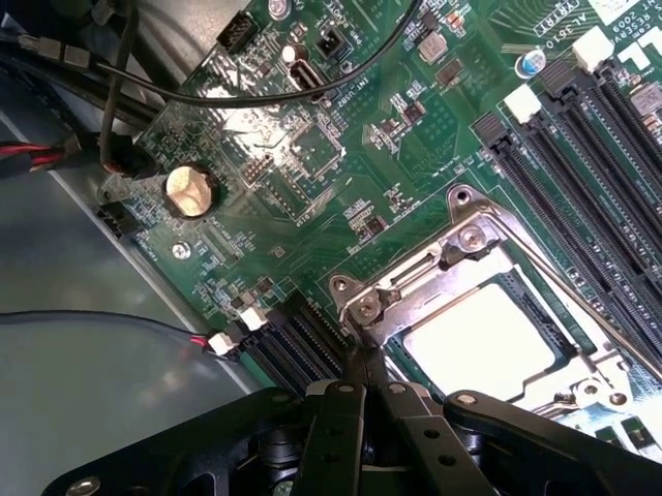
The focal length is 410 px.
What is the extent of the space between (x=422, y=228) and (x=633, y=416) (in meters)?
0.106

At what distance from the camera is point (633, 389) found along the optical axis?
147 mm

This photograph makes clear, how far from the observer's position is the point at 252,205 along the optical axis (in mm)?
162

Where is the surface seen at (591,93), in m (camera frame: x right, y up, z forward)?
(0.076, 0.047, 0.118)

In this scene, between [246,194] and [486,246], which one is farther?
[246,194]

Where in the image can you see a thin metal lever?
(566,284)

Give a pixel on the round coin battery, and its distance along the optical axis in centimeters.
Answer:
[192,189], 16.0 centimeters

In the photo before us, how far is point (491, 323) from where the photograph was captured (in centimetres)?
14.5

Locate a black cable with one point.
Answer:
(258, 100)

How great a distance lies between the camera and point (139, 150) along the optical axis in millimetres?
162

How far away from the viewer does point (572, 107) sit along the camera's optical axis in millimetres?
121

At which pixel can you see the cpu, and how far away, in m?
[484,339], 0.147 m

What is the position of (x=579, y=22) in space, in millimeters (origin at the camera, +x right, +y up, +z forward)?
(73, 68, 118)

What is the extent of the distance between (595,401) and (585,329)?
29mm

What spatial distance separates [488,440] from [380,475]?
0.107 feet

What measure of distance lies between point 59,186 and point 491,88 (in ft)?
0.564

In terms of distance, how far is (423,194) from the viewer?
144mm

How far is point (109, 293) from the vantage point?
159mm

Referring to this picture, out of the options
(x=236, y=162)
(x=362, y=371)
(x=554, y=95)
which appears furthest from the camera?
(x=236, y=162)

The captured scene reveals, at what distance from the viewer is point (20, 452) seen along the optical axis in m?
0.108

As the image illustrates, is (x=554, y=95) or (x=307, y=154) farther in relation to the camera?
(x=307, y=154)
